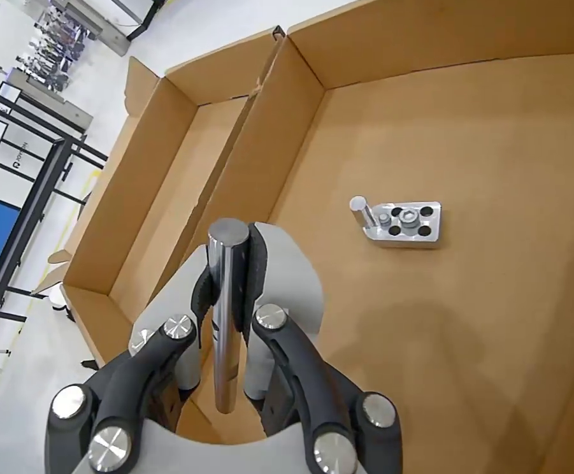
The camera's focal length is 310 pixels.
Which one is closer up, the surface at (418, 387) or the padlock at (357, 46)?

can't see any padlock

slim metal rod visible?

yes

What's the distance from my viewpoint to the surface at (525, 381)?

around 14.4 cm

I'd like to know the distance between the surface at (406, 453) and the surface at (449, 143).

around 17.5 cm

